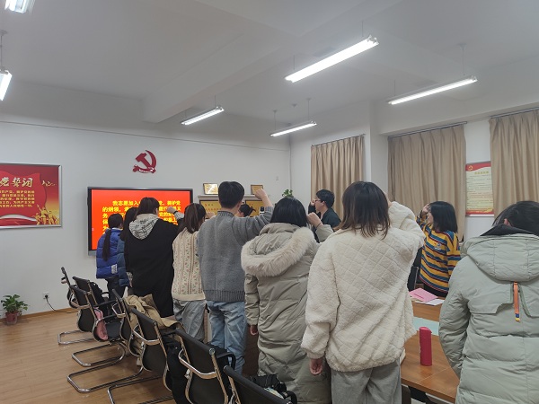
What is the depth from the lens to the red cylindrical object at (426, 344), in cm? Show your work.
Opposite edges: (425, 326), (426, 366)
Physical size parallel to the image plane ≈ 20.1 cm
Size in the image = √((426 − 425)² + (366 − 326)²) = 40 px
Focal length ≈ 390 px
Depth = focal length × physical size ÷ size in the image = 390 × 20.1 ÷ 40 = 196.0 cm
